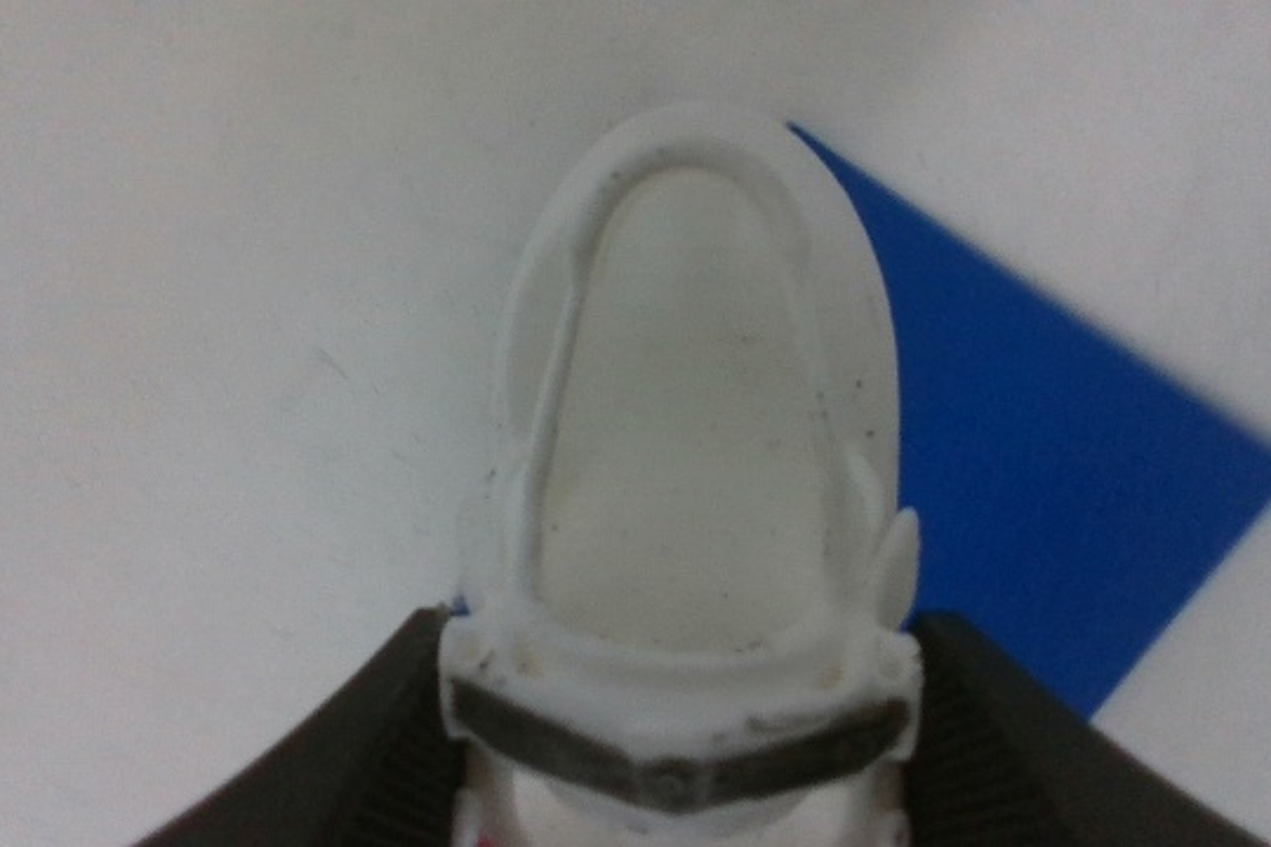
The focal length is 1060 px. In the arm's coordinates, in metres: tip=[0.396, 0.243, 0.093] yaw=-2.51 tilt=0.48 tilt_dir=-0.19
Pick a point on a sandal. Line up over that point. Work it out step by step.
Sandal: pixel (674, 509)
Going straight down, the gripper lands at: (676, 704)
Offset right in the picture ≈ -0.010 m
Offset up in the picture ≈ 0.018 m
Picture right, in the arm's axes = (cos(yaw), sin(yaw)) = (cos(-2.51), sin(-2.51)) = (-0.807, -0.590)
Picture up, in the arm's axes = (-sin(yaw), cos(yaw)) = (0.590, -0.807)
Move = offset right · picture right + offset up · picture up = -0.010 · (-0.807, -0.590) + 0.018 · (0.590, -0.807) = (0.019, -0.009) m
Target = tip + move = (0.396, 0.243) + (0.019, -0.009) = (0.415, 0.234) m
Length of the move = √(0.019² + (-0.009)²) = 0.021 m
Already lined up (within 0.02 m)? 0.021 ≥ 0.02, so no
